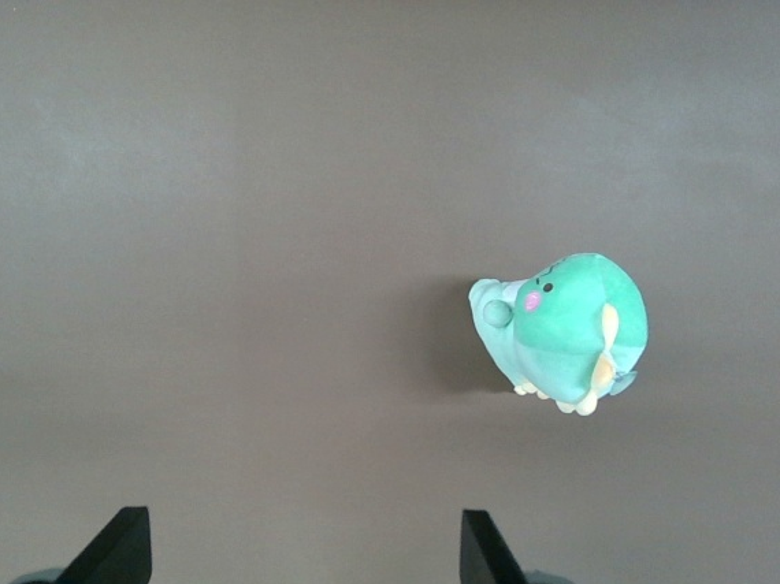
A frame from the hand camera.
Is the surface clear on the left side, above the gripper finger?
Yes, that part of the surface is empty.

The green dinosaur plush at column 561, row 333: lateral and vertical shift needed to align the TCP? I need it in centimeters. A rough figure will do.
18cm to the right, 3cm up

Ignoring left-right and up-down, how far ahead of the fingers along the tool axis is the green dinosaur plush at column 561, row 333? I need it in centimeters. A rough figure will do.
25cm

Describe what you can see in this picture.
A soft toy in shades of green and pale blue, with cream-coloured parts, rests on a plain grey-brown surface. Two dark gripper fingers poke in from the bottom edge. The rest of the surface is empty.

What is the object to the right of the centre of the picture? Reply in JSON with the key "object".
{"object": "plush toy"}

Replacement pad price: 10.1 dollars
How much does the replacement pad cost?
The replacement pad costs 10.1 dollars.

